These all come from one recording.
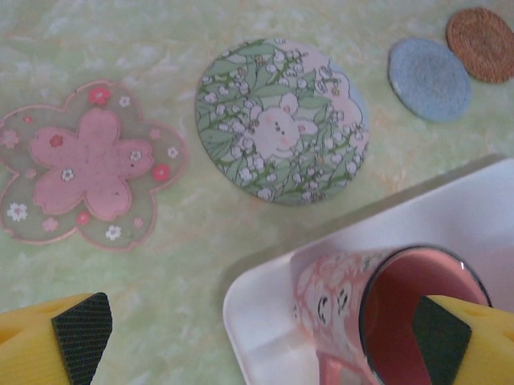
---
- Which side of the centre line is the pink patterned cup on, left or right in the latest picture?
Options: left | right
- right
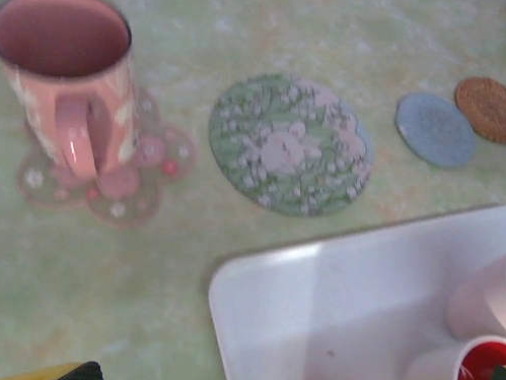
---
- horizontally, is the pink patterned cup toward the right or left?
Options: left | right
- left
